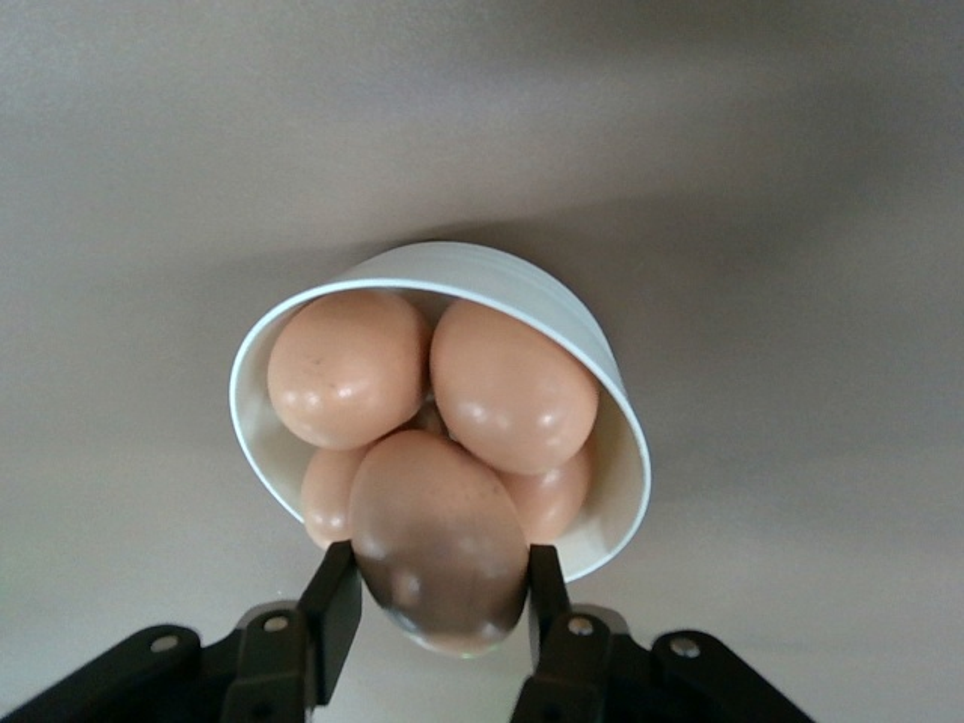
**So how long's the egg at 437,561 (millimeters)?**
about 56 millimeters

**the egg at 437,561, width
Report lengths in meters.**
about 0.040 meters

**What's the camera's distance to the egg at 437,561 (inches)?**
about 5.3 inches

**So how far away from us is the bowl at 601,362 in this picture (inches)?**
about 5.8 inches

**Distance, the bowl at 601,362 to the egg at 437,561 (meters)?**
about 0.062 meters

